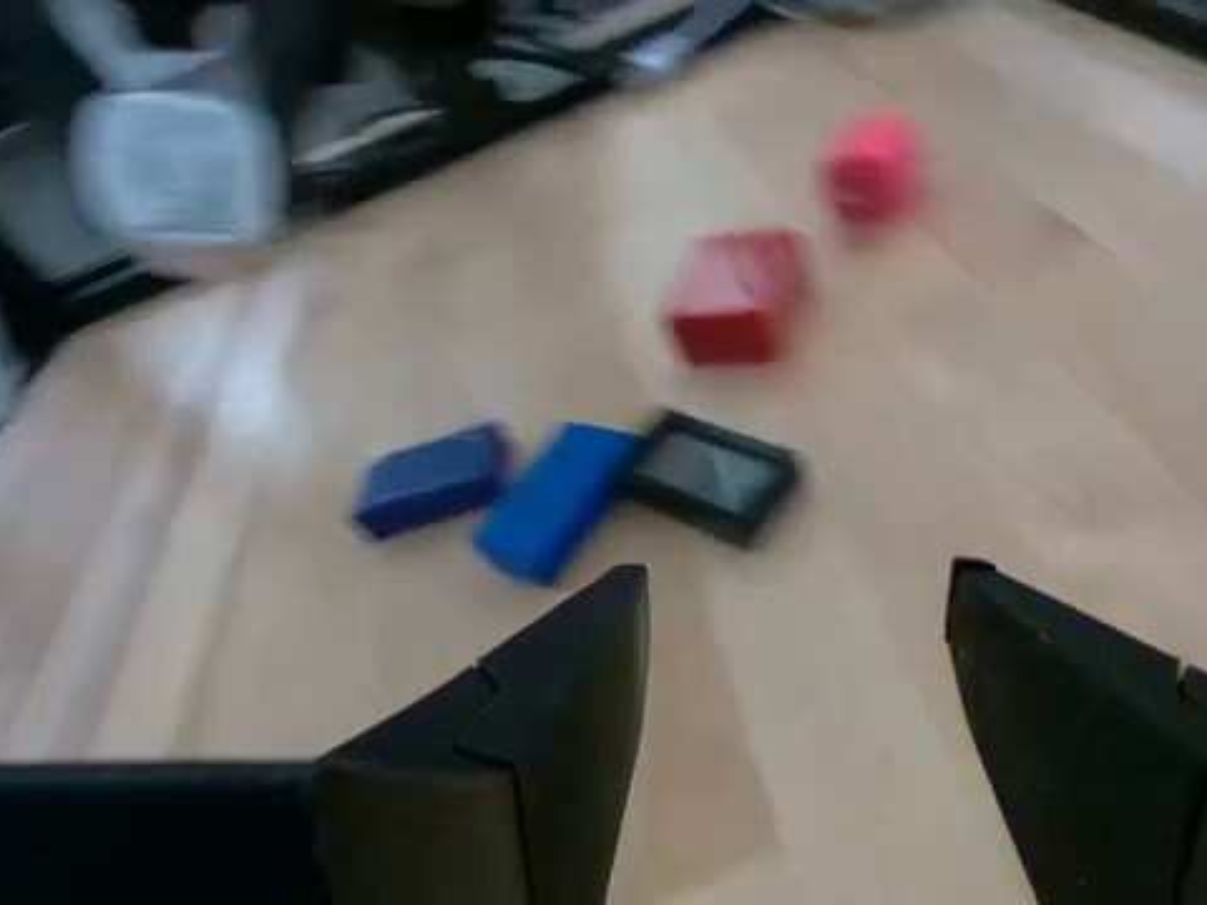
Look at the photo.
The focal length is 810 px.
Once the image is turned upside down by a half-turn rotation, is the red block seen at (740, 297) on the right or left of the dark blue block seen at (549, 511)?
Left

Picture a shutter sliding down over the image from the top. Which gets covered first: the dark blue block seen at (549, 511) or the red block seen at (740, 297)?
The red block

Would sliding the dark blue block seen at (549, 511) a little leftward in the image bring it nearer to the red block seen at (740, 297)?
No

